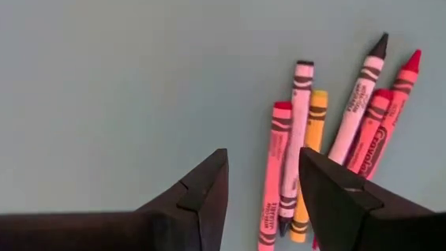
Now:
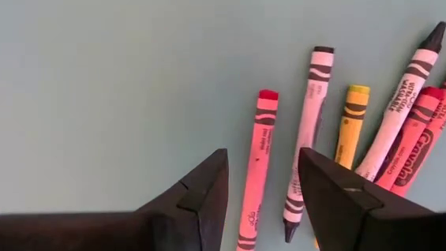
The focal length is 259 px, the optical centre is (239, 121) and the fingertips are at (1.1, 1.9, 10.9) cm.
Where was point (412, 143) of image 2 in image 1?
[369, 139]
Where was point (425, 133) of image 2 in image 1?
[380, 130]
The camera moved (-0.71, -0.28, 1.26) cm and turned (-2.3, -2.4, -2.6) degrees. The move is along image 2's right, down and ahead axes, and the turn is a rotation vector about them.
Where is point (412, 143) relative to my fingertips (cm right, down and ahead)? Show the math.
Same point in image 1: (369, 139)
Lens distortion: small
Corrected for the turn = (369, 139) rotated by (2.3, 2.4, 2.6) degrees = (382, 135)
Shift in x = 382 - 412 = -30 px
Pixels from centre = 382 - 239 = 143 px
Depth = (focal length * move right - pixels from centre * move ahead) / shift = (259 * (-0.71) - 143 * 1.26) / (-30) = (-183.89 - 180.18) / (-30) = -364.07 / (-30) = 12.1 cm
Right of the camera = (x - centre x) * depth / focal length = (412 - 239) * 12.1 / 259 = 8.1 cm
Down from the camera = (y - centre y) * depth / focal length = (143 - 121) * 12.1 / 259 = 1.0 cm
From the fingertips = (right, down, depth) - fingertips = (8.1, 1.0, 12.1) - (1.1, 1.9, 10.9) = (7.0, -0.9, 1.2) cm
Would closing now pinch that exact spot? no
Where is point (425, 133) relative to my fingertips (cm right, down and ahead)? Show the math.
Same point in image 1: (380, 130)
Lens distortion: small
Corrected for the turn = (380, 130) rotated by (2.3, 2.4, 2.6) degrees = (394, 126)
Shift in x = 394 - 425 = -31 px
Pixels from centre = 394 - 239 = 155 px
Depth = (focal length * move right - pixels from centre * move ahead) / shift = (259 * (-0.71) - 155 * 1.26) / (-31) = (-183.89 - 195.3) / (-31) = -379.19 / (-31) = 12.2 cm
Right of the camera = (x - centre x) * depth / focal length = (425 - 239) * 12.2 / 259 = 8.8 cm
Down from the camera = (y - centre y) * depth / focal length = (133 - 121) * 12.2 / 259 = 0.6 cm
From the fingertips = (right, down, depth) - fingertips = (8.8, 0.6, 12.2) - (1.1, 1.9, 10.9) = (7.7, -1.3, 1.3) cm
Would closing now pinch that exact spot? no
